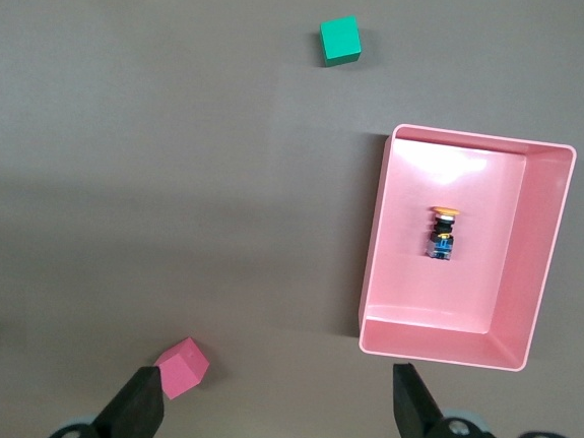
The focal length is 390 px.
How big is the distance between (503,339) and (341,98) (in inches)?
17.64

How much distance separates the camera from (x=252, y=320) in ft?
2.163

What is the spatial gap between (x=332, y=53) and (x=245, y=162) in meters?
0.205

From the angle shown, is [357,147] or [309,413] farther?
[309,413]

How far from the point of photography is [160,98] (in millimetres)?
614

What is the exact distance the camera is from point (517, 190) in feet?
1.968

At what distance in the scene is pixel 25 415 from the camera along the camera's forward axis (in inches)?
28.04

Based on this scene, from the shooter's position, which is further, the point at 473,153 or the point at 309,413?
the point at 309,413

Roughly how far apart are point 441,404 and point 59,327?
674 mm

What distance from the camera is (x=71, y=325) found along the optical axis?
680 millimetres

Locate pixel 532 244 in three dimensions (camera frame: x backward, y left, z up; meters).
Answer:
(-0.552, -0.347, -0.037)

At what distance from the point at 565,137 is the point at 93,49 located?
732mm

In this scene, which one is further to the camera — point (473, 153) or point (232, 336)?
point (232, 336)

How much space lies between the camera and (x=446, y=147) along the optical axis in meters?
0.597

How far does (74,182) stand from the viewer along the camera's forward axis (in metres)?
0.642

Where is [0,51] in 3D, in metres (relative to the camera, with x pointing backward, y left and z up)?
(-0.618, 0.446, 0.257)

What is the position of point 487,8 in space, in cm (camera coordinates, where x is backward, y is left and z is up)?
(-56.4, -28.4, 30.6)

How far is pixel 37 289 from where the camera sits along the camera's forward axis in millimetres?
673

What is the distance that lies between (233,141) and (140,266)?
258mm

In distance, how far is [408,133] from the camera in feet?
1.781

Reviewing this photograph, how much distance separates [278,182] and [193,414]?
0.438 metres
